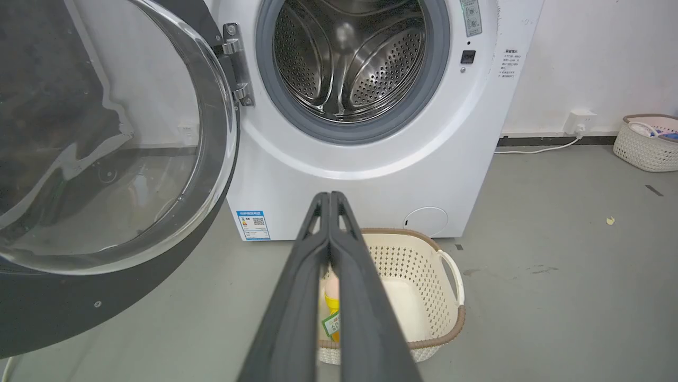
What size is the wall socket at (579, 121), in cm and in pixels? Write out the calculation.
Physical size ≈ 11.1 cm
Edges: (573, 134), (586, 109)
Apparent size = √((586 − 573)² + (134 − 109)²) = 28 px
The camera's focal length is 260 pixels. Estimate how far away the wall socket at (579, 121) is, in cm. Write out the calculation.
Depth = focal length × physical size ÷ apparent size = 260 × 11.1 ÷ 28 = 103.1 cm
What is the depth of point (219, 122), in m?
0.347
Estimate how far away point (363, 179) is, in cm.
58.3
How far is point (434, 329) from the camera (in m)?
0.501
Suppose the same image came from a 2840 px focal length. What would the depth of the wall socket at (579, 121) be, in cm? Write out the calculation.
Depth = focal length × physical size ÷ apparent size = 2840 × 11.1 ÷ 28 = 1125.9 cm
